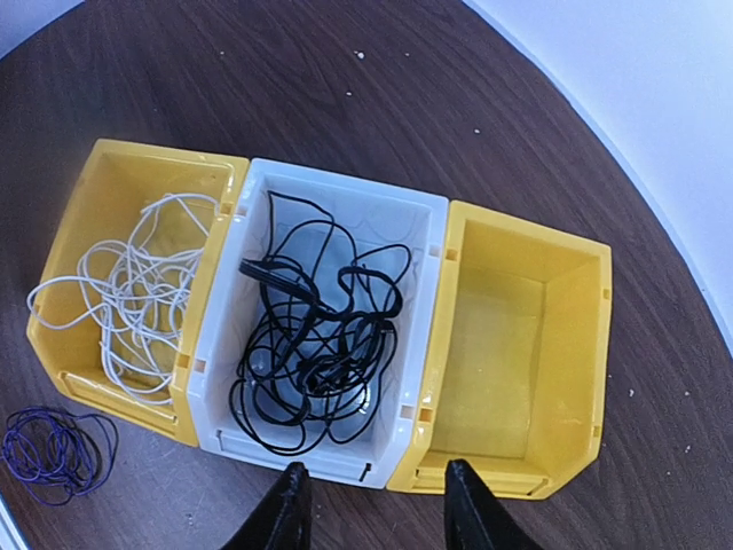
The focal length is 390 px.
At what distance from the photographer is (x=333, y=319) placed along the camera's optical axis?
23.8 cm

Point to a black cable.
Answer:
[315, 345]

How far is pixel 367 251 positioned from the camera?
289 mm

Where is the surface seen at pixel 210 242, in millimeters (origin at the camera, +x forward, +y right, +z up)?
(204, -90, 17)

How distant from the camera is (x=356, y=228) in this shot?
269mm

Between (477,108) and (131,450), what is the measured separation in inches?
16.64

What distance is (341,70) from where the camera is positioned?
0.339 metres

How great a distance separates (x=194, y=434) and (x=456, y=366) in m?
0.187

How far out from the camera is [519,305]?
29.2 cm

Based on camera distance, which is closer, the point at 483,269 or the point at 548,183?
the point at 483,269

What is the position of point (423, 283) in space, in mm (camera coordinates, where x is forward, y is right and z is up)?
(210, 28, -6)

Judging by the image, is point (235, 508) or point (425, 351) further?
point (235, 508)

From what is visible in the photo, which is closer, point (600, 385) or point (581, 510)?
point (600, 385)

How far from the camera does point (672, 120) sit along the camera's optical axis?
0.948ft

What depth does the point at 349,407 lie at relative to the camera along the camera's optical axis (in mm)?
246

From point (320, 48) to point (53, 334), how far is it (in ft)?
1.125

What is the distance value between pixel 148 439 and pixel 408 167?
11.78 inches

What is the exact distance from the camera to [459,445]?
0.262 m

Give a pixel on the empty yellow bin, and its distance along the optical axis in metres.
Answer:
(521, 356), 0.284 metres
